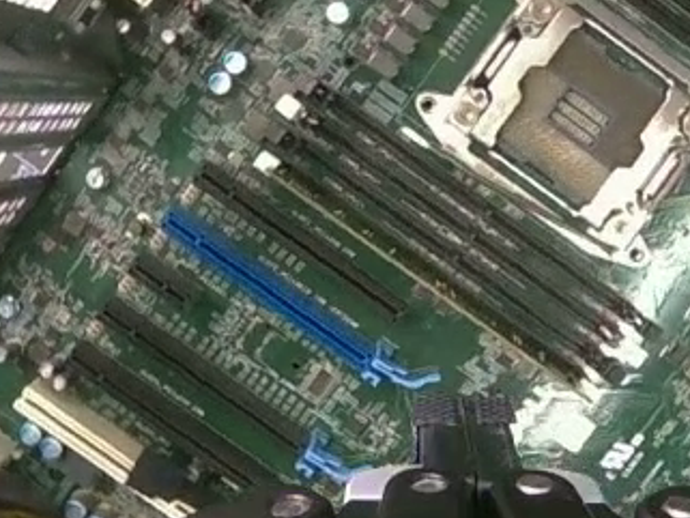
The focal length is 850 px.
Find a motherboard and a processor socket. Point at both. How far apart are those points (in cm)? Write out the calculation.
Motherboard: at (469, 119), depth ~ 30.6 cm
Processor socket: at (575, 114), depth ~ 31.1 cm
Difference in the image plane ~ 3.9 cm
Depth difference = 31.1 - 30.6 = 0.5 cm
Straight-line distance = sqrt(difference in the image plane**2 + depth difference**2) = sqrt(3.9**2 + 0.5**2) = 3.9 cm
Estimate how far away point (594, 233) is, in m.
0.313
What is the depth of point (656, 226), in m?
0.315
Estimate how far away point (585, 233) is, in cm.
31.2
